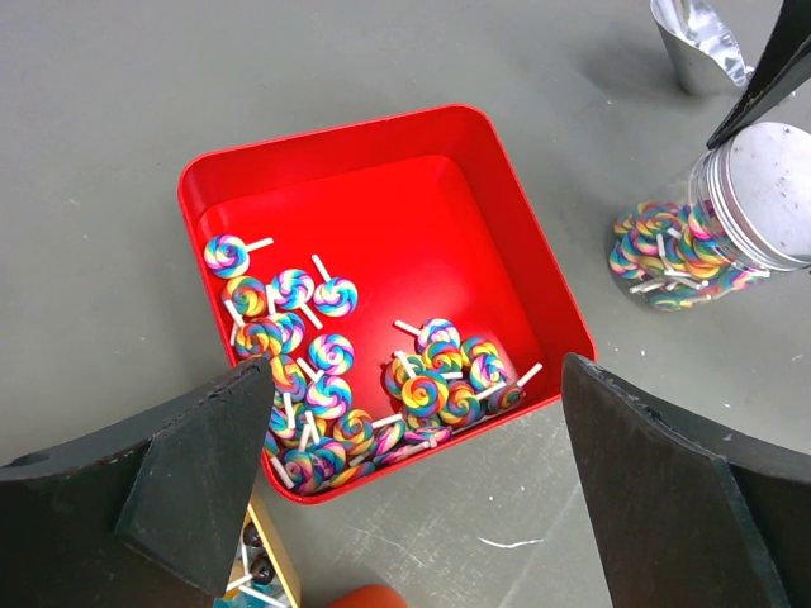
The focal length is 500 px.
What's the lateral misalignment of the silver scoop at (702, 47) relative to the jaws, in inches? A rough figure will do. 9 inches to the right
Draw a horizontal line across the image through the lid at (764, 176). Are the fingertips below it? Yes
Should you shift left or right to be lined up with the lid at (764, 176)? Right
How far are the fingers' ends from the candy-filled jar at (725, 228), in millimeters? Around 210 millimeters
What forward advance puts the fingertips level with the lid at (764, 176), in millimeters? Around 139 millimeters
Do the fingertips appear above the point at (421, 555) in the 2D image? Yes
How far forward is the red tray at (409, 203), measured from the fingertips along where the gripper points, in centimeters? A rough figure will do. Around 19 centimeters
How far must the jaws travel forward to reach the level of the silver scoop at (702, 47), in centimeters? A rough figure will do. Around 33 centimeters
